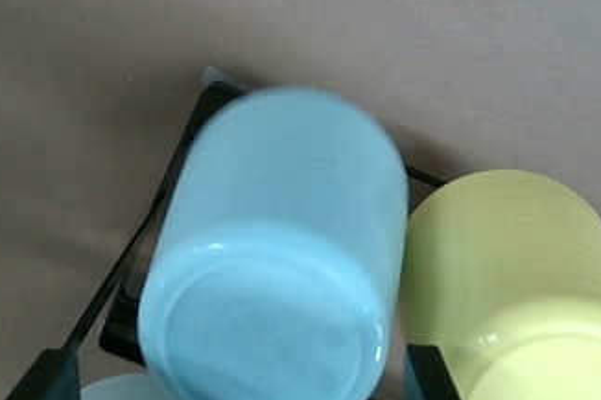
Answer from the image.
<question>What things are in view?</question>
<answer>Blue cup, yellow-green cup, part of another pale blue item, black parts</answer>
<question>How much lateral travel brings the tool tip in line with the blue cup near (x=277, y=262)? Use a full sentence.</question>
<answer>The off-center distance of the blue cup near (x=277, y=262) from the gripper centerline is 0.8 cm right.</answer>
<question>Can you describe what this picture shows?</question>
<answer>A light blue cup and a yellow-green cup are seen close up with their bases toward the camera, next to some black parts and in front of a plain greyish-brown surface.</answer>
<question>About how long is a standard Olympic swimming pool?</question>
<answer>50 metres</answer>
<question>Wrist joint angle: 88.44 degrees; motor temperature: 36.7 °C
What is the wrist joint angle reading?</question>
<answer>The wrist joint angle is 88.44 degrees.</answer>
